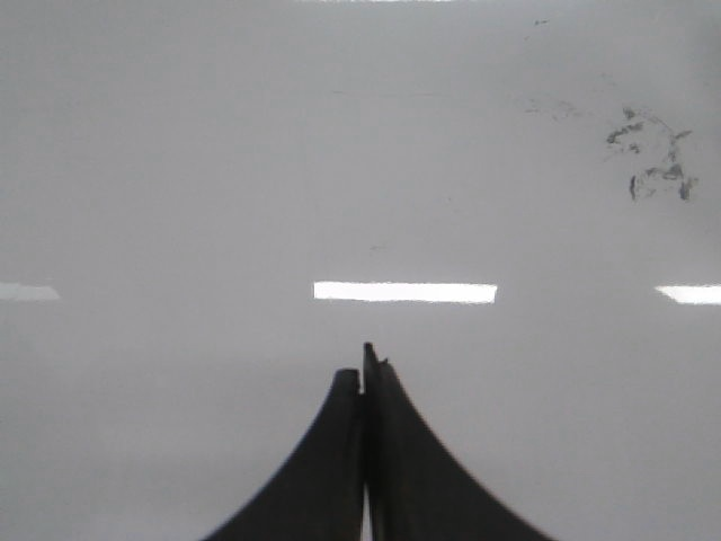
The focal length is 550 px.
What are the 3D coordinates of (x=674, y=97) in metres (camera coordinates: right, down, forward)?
(0.190, -0.099, 0.341)

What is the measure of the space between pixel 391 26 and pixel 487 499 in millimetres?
330

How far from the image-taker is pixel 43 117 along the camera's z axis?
1.138 ft

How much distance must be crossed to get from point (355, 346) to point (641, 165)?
20.5 cm

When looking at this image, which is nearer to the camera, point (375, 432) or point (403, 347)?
point (375, 432)

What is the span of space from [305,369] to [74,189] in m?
0.180

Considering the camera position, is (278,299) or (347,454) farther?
(278,299)

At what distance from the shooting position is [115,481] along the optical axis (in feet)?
1.053

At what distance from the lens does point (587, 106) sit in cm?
34.1

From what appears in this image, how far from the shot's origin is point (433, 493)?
2.77 inches

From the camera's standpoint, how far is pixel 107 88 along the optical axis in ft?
1.141

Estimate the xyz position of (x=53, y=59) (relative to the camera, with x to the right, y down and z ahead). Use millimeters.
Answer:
(-196, -125, 350)

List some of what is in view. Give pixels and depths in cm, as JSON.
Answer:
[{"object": "whiteboard", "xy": [227, 169], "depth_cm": 34.1}]

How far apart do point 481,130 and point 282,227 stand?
136mm

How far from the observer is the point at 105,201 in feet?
1.118

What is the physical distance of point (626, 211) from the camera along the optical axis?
33.4cm

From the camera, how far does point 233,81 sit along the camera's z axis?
34.7cm
